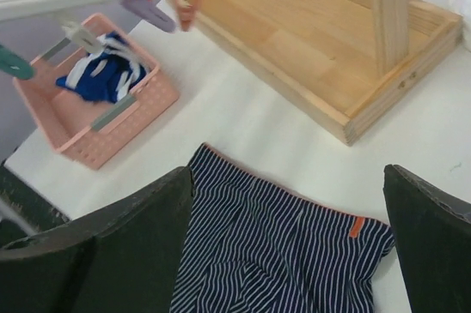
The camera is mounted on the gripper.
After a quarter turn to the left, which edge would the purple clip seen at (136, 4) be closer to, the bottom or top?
Bottom.
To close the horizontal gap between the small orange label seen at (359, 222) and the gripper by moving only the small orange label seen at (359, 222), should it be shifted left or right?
Left.
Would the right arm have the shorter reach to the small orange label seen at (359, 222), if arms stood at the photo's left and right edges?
Yes.
